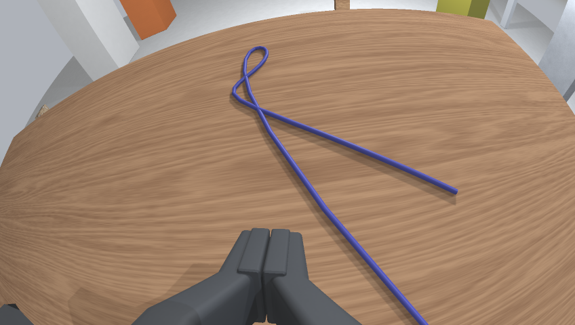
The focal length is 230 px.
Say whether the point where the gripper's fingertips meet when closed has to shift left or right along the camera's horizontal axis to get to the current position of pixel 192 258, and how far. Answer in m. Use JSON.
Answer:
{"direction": "left", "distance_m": 0.049}

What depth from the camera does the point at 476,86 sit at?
15.4cm

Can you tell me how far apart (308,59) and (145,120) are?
0.162 meters

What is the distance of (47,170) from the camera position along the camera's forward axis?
19.0 centimetres

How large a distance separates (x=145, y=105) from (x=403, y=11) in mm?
332

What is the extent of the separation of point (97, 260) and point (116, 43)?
2.410 metres

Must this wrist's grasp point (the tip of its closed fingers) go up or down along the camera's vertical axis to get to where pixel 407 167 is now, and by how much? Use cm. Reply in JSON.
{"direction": "up", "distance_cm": 3.3}

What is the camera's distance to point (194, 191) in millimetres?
141

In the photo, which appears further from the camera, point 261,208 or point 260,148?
point 260,148

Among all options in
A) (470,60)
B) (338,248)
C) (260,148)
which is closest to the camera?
(338,248)

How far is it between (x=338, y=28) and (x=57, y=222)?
0.361 meters

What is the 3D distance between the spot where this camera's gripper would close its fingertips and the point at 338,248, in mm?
43

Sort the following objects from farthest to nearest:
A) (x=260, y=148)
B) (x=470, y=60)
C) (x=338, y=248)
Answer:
(x=470, y=60) → (x=260, y=148) → (x=338, y=248)

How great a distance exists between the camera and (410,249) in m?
0.104

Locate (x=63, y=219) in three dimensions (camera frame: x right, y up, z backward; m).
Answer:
(-0.220, -0.056, -0.146)

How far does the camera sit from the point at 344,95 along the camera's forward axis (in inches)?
6.48

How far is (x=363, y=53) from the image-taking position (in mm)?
189

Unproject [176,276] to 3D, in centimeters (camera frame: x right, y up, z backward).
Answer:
(-6.5, -6.7, -11.3)

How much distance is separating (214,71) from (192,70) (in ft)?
0.101

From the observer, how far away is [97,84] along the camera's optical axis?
0.869 feet

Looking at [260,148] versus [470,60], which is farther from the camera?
[470,60]

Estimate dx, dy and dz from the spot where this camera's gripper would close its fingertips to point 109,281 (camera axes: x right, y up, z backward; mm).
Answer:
(-119, -48, -30)

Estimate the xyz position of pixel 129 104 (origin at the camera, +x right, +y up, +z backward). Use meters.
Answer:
(-0.174, 0.064, -0.209)

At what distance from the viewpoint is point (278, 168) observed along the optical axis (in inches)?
5.54

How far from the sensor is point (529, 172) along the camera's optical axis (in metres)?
0.106

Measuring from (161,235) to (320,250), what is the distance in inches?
3.90

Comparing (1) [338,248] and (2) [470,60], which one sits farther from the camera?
(2) [470,60]
